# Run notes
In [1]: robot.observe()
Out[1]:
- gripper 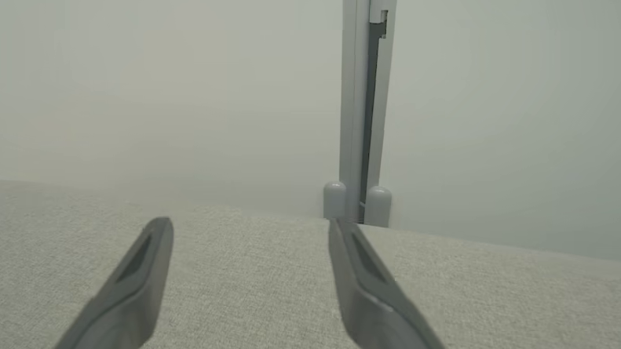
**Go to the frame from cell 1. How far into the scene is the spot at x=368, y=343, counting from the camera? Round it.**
3 in.

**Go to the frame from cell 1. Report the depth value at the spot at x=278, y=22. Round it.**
23 in.

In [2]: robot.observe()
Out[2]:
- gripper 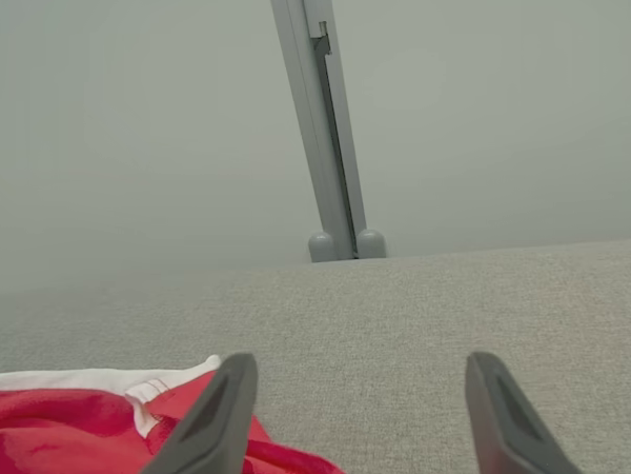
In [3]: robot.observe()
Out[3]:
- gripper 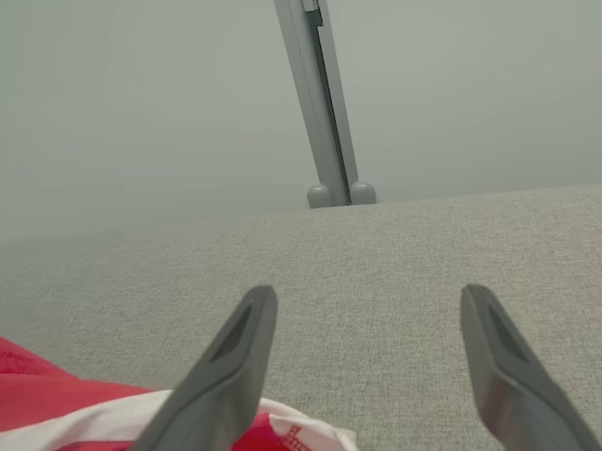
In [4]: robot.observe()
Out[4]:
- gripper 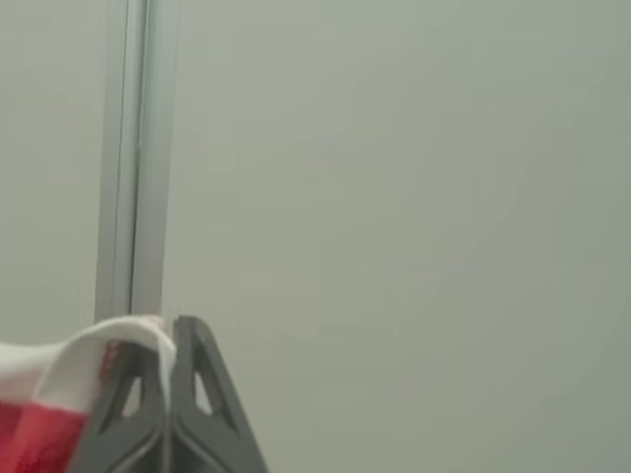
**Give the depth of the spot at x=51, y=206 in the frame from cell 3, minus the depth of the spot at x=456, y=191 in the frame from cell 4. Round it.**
12 in.

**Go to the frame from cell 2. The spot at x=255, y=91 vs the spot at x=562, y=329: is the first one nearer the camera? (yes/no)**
No.

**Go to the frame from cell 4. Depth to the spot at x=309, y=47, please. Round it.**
23 in.

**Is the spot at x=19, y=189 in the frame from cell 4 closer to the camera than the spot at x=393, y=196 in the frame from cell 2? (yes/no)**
Yes.

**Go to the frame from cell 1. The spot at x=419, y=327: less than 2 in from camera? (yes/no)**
No.

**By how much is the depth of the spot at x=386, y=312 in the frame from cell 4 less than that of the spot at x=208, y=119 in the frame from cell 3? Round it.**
6 in.

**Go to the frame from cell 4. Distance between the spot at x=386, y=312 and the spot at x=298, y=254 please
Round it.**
4 in.

